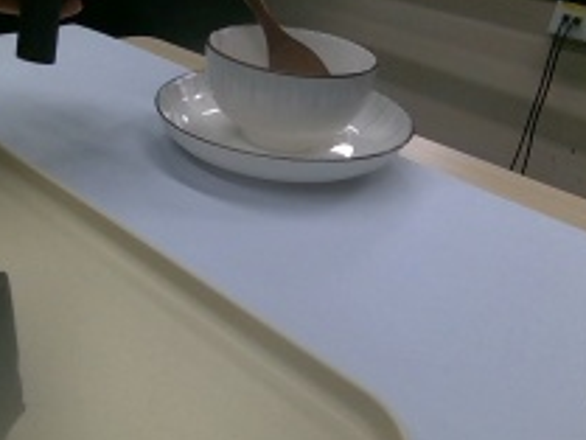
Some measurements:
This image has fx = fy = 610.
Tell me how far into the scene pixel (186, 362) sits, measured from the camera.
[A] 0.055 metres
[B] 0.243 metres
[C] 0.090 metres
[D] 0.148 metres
[B]

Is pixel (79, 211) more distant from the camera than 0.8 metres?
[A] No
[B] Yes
[A]

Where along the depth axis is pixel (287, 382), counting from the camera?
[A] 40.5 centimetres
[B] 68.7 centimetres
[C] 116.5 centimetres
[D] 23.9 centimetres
[D]

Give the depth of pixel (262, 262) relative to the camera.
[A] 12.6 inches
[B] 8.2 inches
[A]

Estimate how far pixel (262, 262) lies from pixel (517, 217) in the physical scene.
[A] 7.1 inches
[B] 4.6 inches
[A]

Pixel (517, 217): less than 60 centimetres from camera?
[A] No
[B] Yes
[B]

